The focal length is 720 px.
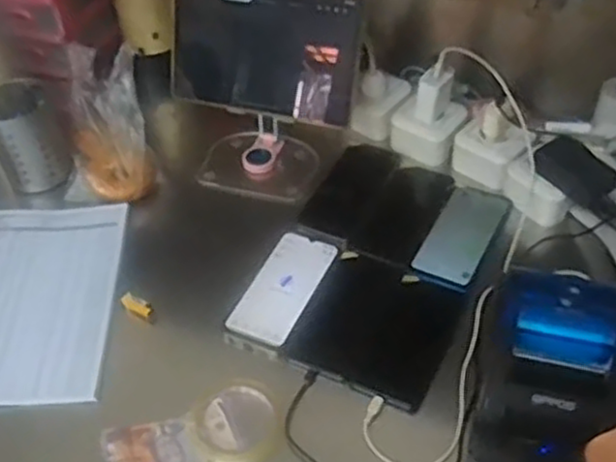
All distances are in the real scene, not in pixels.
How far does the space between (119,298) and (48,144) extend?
10.08 inches

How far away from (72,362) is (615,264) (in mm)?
611

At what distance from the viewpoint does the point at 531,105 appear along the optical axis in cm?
104.1

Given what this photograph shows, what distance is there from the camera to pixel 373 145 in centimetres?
100.3

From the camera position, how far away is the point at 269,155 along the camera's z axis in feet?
3.315

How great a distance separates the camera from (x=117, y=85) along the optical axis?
0.928 m

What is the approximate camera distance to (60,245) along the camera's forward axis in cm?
89.9

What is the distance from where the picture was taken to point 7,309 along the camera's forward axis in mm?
829

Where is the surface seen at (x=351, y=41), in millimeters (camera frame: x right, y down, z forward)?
(50, -234, 912)

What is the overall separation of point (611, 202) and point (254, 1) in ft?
1.610

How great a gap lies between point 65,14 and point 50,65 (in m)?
0.082

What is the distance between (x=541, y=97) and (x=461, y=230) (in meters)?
0.265

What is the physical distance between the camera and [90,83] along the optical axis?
37.79 inches

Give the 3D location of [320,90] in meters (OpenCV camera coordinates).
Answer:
(0.013, -0.181, 0.951)

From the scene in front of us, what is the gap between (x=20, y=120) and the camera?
0.913 meters

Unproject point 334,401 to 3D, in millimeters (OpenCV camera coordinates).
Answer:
(25, 174, 734)

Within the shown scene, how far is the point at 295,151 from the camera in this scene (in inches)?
40.01

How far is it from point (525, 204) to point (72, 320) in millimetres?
556
